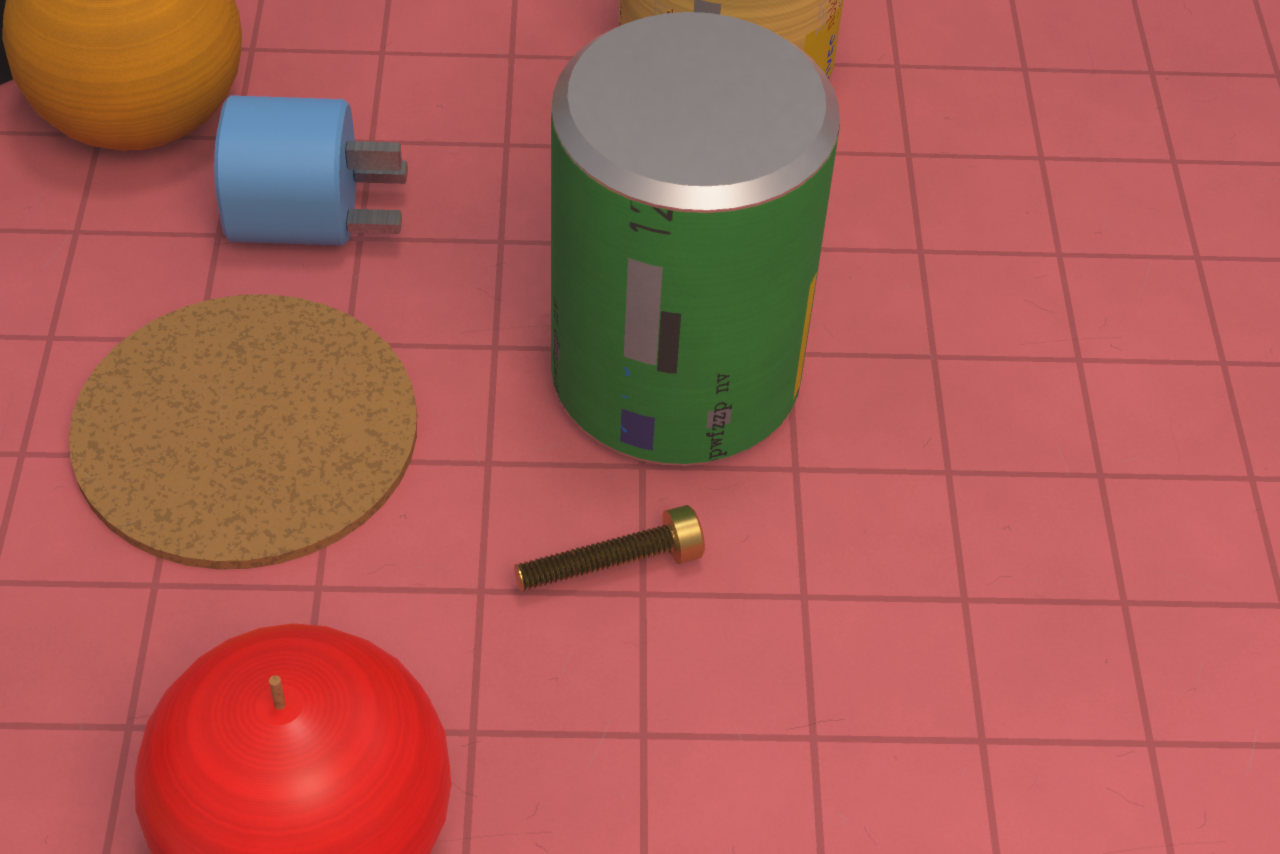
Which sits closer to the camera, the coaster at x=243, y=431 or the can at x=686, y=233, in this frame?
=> The can
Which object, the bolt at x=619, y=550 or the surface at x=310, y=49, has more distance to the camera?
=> The surface at x=310, y=49
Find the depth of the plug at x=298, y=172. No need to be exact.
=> Around 591 millimeters
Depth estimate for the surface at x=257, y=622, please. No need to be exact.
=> Around 534 millimeters
